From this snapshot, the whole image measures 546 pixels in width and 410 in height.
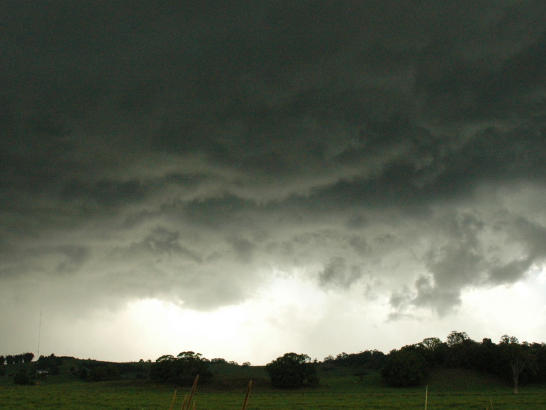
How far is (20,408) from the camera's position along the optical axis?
34.4 meters

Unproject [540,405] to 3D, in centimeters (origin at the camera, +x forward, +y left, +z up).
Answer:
(4368, -2350, -1772)

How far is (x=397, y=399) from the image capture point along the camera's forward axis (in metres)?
59.5

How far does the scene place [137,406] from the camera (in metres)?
42.0

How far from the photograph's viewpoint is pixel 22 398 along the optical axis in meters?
45.0

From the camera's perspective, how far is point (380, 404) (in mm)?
48131

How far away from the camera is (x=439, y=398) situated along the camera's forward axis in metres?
58.8

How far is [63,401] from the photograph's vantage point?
4327cm

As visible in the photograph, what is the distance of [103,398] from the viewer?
53467mm

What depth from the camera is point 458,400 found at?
2007 inches

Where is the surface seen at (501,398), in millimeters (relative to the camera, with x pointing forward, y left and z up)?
(60162, -27729, -23637)

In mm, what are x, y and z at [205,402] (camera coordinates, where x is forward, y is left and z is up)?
(50382, 7351, -21252)
